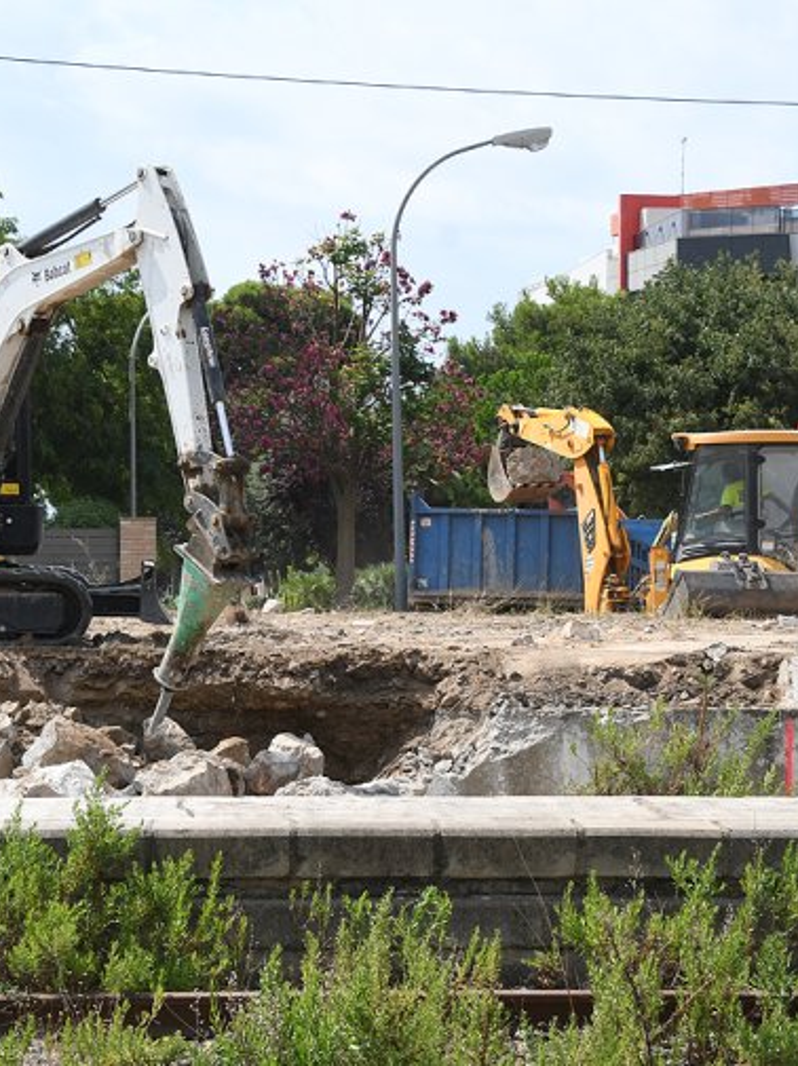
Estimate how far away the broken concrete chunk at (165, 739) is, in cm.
1186.7
